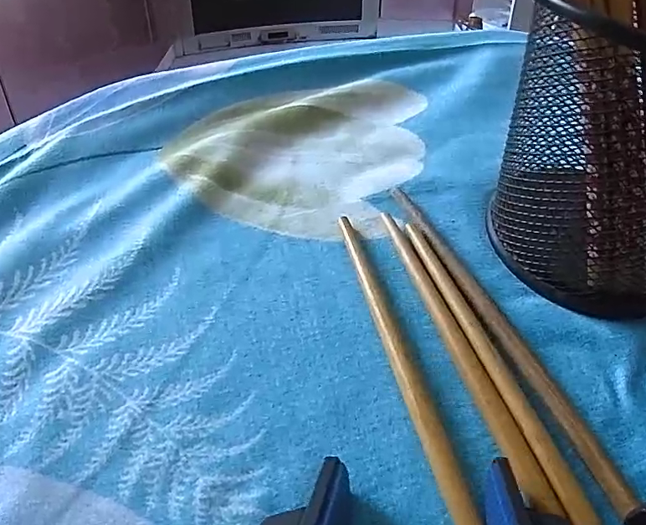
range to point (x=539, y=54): 13.1cm.
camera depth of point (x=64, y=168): 23.4cm.
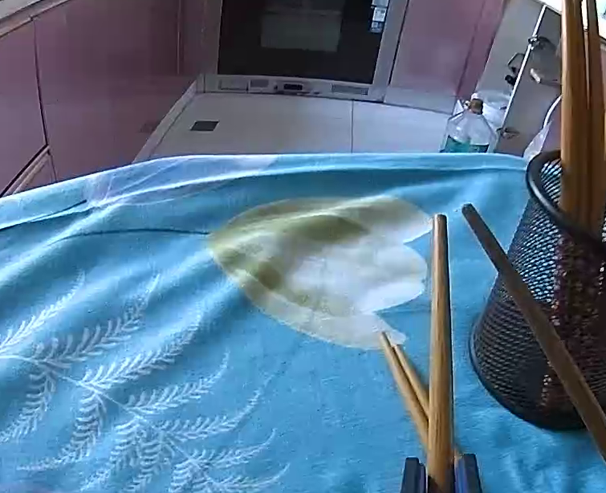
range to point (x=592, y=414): 12.3cm.
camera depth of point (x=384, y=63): 222.1cm.
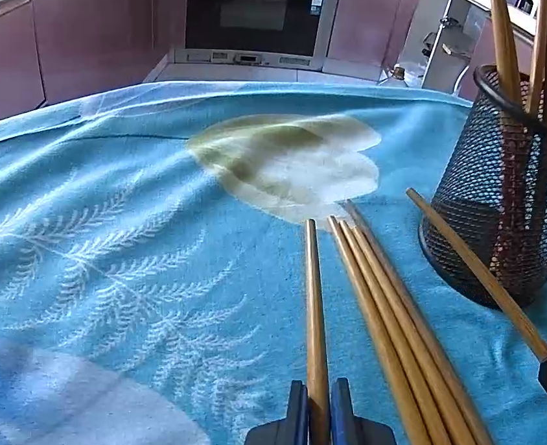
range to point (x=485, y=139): 15.1cm.
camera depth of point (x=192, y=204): 20.9cm.
